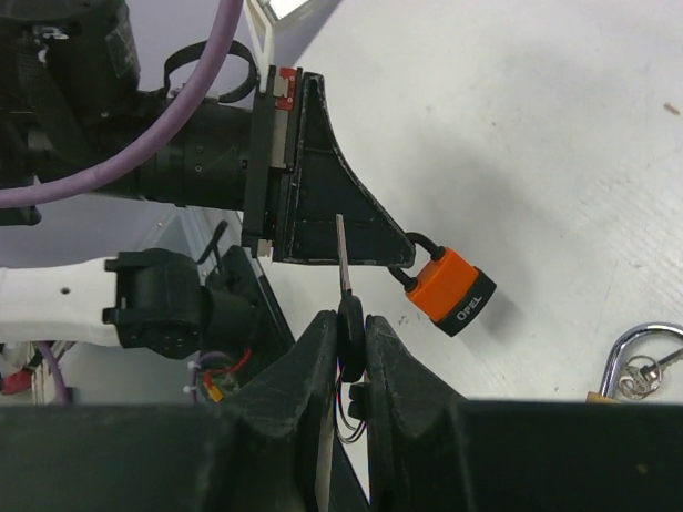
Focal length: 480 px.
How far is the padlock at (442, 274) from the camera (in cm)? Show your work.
Physical span ≈ 4.0 cm
Endpoints: (418, 307), (457, 254)
Apparent span = √((457 - 418)² + (307 - 254)²) = 66 px
Distance from the camera = focal length × physical span / apparent span = 480 × 4.0 / 66 = 29.1 cm
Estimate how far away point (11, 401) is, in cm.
227.9
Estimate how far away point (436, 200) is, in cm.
40.6
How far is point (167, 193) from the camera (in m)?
0.250
